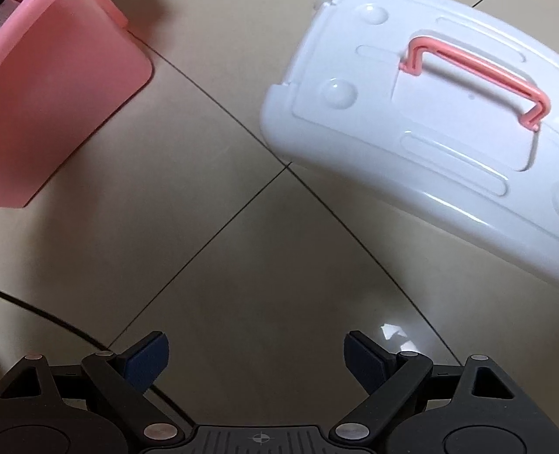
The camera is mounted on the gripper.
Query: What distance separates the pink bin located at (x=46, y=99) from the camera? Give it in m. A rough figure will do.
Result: 0.20 m
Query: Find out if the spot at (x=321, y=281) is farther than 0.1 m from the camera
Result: yes
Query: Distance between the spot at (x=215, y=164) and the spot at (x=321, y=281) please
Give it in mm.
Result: 118 mm
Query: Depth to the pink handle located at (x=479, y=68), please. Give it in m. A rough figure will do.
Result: 0.15 m
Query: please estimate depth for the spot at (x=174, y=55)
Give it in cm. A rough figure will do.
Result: 28 cm
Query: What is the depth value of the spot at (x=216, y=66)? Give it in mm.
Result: 260 mm
